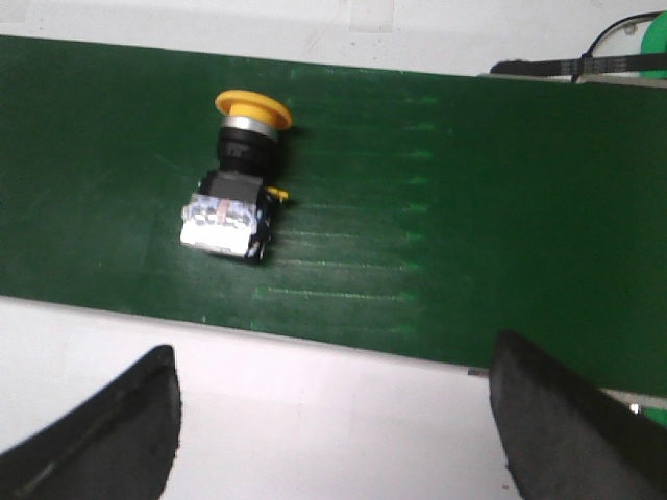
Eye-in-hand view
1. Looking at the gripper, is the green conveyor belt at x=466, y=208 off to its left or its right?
Right.
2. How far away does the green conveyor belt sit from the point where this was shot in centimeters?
Around 25.9 cm.
